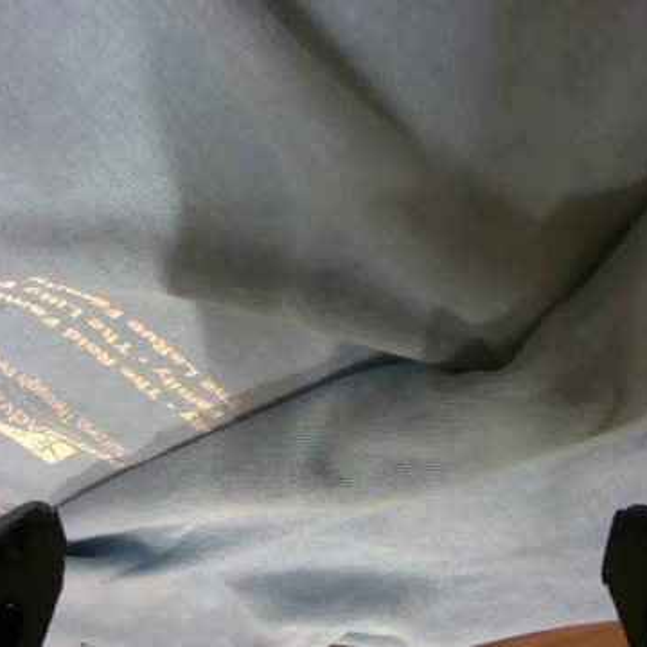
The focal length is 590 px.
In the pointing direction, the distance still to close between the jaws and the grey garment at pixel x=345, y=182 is 3 cm.
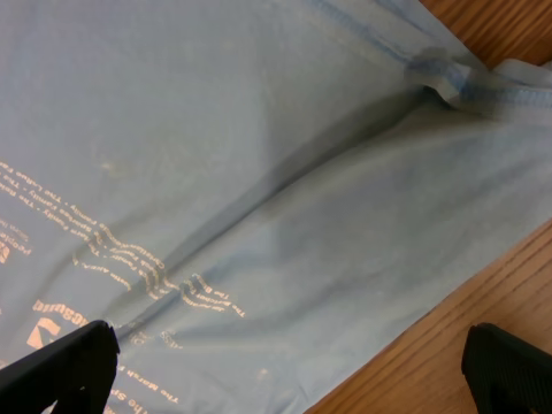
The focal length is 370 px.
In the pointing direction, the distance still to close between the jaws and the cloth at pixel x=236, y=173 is 15 cm.
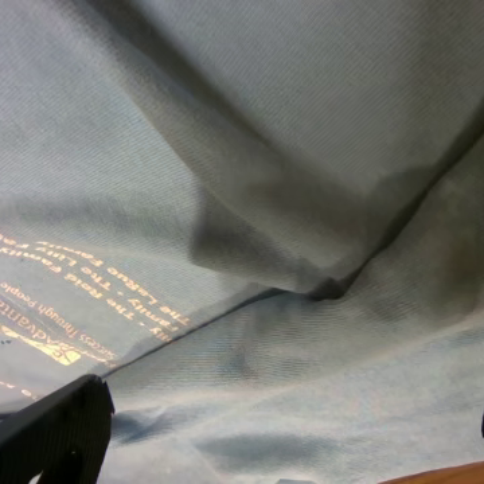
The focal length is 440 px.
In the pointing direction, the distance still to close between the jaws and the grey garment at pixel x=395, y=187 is 4 cm.
